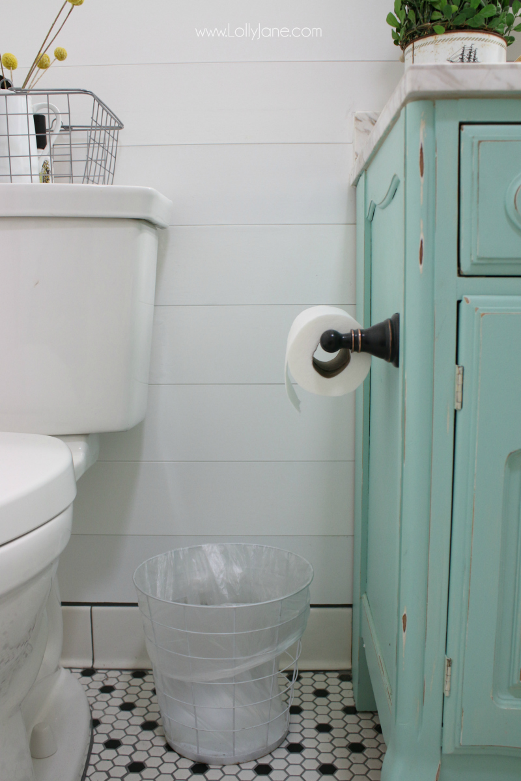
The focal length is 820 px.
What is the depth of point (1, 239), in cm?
114.4
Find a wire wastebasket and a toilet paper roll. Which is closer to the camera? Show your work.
Wire wastebasket: at (224, 645), depth ≈ 113.3 cm
Toilet paper roll: at (325, 370), depth ≈ 98.1 cm
Compare the depths: 98.1 < 113.3
Closer to the camera: toilet paper roll
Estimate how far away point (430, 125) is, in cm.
86.8
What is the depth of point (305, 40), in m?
1.254
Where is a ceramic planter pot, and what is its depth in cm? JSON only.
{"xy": [457, 48], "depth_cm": 108.6}
